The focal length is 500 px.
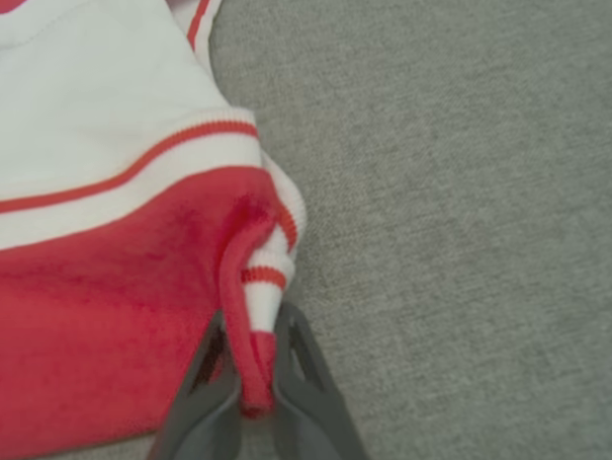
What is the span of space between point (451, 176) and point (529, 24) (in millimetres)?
66

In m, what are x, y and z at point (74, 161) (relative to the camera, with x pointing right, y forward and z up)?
(-0.061, 0.126, 0.018)

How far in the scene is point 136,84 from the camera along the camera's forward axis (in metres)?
0.14

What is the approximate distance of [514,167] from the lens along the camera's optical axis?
0.13m

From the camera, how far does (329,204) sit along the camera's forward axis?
4.94 inches

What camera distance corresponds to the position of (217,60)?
16.3 centimetres

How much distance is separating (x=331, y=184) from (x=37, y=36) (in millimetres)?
114

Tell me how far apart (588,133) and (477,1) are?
6.2 cm

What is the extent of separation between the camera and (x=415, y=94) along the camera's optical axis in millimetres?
146

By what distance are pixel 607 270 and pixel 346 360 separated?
0.06 m

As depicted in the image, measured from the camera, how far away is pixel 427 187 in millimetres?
127

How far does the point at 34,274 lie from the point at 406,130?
10.0 cm

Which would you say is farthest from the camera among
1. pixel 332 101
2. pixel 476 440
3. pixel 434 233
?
pixel 332 101

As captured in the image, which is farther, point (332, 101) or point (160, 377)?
point (332, 101)

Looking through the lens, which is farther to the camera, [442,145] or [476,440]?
[442,145]

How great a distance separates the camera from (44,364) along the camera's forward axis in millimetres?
100

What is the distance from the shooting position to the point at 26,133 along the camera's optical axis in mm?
136

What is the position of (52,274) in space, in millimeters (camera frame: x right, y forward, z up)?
(-59, 109, -10)

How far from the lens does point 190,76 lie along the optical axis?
0.466 ft

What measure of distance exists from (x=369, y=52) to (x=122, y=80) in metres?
0.07

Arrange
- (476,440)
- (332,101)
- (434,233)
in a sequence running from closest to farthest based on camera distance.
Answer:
1. (476,440)
2. (434,233)
3. (332,101)

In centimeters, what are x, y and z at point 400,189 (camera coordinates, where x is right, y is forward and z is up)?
(2.2, 12.7, 0.9)
